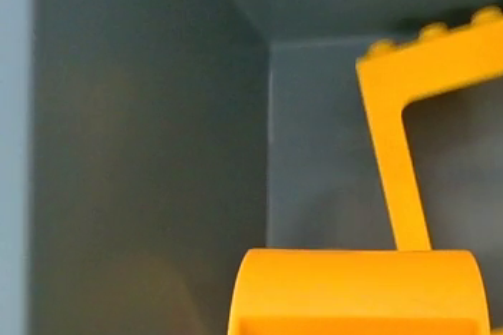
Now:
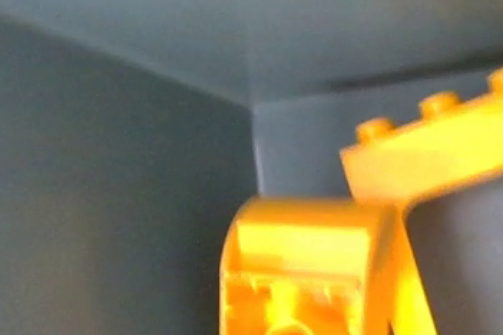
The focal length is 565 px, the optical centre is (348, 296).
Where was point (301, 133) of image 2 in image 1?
[310, 70]
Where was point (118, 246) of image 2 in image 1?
[181, 88]
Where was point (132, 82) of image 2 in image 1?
out of view
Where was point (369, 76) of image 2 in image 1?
[374, 22]
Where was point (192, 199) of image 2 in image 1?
[228, 88]
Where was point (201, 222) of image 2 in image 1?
[231, 110]
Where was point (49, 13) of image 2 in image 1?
out of view
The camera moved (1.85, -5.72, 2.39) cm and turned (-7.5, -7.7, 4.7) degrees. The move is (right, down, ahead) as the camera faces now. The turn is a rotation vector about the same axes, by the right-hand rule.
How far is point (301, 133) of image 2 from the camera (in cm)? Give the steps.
Match in image 1: (310, 70)
Lens distortion: small
Without the rotation = (310, 70) rotated by (7.5, 7.7, -4.7) degrees = (363, -19)
Shift in y = -19 - 133 = -152 px
Pixels from centre = -19 - 296 = -315 px
Depth = (focal length * move down - pixels from centre * move ahead) / shift = (565 * (-5.72) - (-315) * 2.39) / (-152) = (-3231.8 - (-752.85)) / (-152) = -2478.95 / (-152) = 16.3 cm
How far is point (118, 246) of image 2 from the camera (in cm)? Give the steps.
Match in image 1: (181, 88)
Lens distortion: small
Without the rotation = (181, 88) rotated by (7.5, 7.7, -4.7) degrees = (234, 20)
Shift in y = 20 - 246 = -226 px
Pixels from centre = 20 - 296 = -276 px
Depth = (focal length * move down - pixels from centre * move ahead) / shift = (565 * (-5.72) - (-276) * 2.39) / (-226) = (-3231.8 - (-659.64)) / (-226) = -2572.16 / (-226) = 11.4 cm
